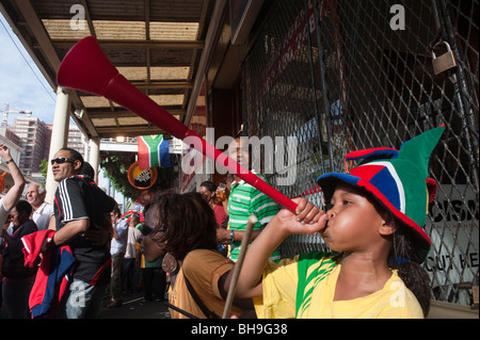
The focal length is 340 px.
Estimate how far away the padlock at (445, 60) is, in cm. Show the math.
Opposite edges: (437, 43), (446, 72)
Actual size ≈ 11.3 cm
Size in the image = √((446 − 437)² + (72 − 43)²) = 30 px
Depth = focal length × actual size / size in the image = 340 × 11.3 / 30 = 128.1 cm
